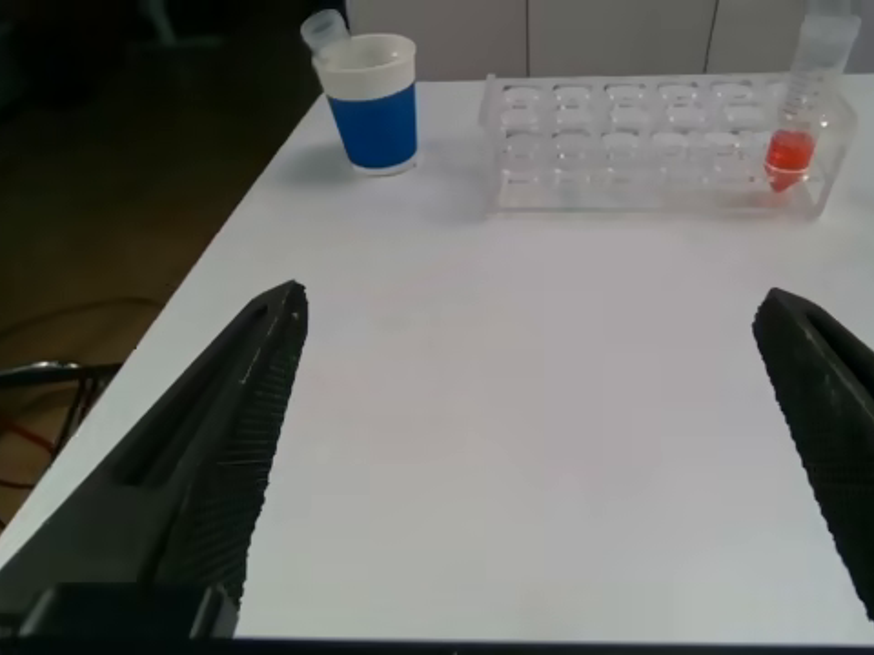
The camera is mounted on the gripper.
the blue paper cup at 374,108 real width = 64 mm
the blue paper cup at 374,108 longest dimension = 109 mm
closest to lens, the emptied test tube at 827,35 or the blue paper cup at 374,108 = the emptied test tube
